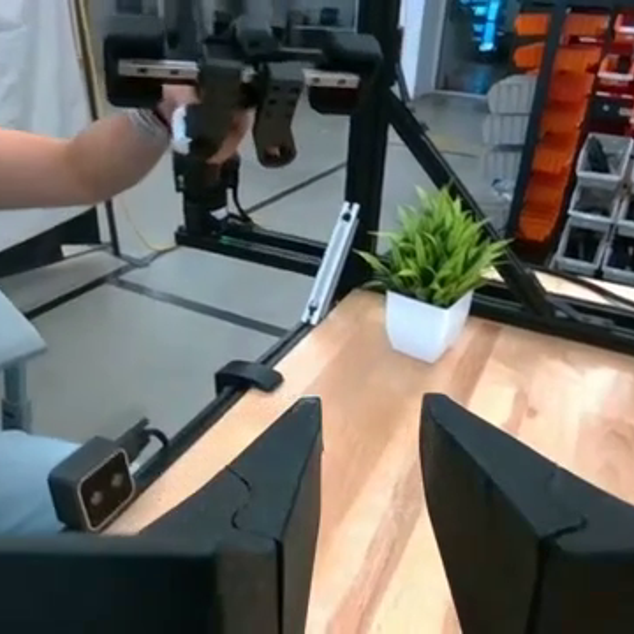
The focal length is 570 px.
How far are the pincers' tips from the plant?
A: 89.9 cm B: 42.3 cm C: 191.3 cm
B
